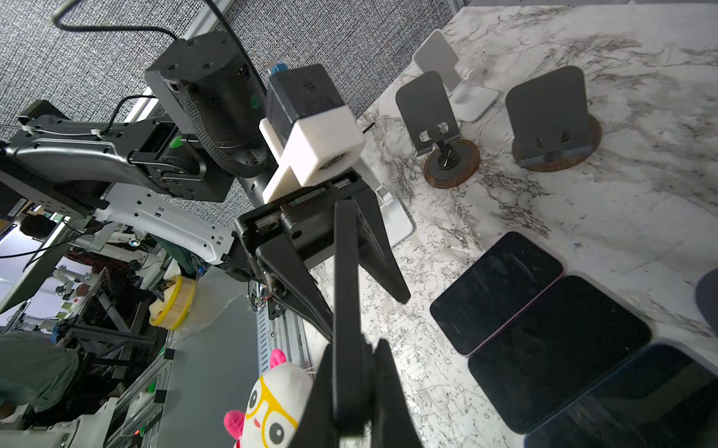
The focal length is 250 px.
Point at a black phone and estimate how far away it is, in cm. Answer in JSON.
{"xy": [514, 271], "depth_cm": 29.1}
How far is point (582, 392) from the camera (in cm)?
21.7
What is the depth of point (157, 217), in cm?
41.1
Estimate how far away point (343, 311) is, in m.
0.072
